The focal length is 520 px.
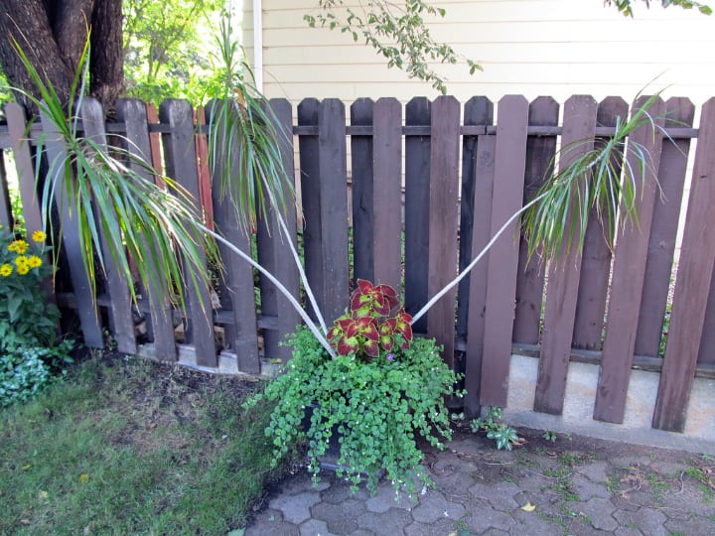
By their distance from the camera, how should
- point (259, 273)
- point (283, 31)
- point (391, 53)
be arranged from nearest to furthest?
point (259, 273)
point (391, 53)
point (283, 31)

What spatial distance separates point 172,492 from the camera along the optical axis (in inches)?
88.0

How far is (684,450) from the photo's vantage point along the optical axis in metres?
2.49

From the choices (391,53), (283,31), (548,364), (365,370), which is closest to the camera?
(365,370)

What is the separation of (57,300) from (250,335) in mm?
1354

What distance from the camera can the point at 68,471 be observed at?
2.35m

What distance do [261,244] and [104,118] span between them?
44.9 inches

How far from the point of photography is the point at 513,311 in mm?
2527

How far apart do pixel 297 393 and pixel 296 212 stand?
1017 millimetres

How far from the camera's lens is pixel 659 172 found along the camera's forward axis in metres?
2.23

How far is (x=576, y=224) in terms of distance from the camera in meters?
2.33

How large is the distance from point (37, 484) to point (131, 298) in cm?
118

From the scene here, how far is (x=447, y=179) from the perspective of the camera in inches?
96.9

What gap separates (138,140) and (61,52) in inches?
35.6

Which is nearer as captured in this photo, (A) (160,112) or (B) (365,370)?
(B) (365,370)

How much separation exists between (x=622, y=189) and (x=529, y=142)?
0.46 m

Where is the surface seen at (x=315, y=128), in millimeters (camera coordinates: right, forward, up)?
(-211, 2596, 697)

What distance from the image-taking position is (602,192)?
7.32 feet

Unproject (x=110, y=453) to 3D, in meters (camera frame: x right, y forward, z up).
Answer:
(-1.17, 2.46, -0.88)

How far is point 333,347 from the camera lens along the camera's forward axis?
7.78 feet

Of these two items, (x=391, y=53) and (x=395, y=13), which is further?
(x=395, y=13)

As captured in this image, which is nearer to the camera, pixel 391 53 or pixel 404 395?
pixel 404 395

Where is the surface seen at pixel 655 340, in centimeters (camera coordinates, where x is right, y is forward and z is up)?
(140, 244, -34)
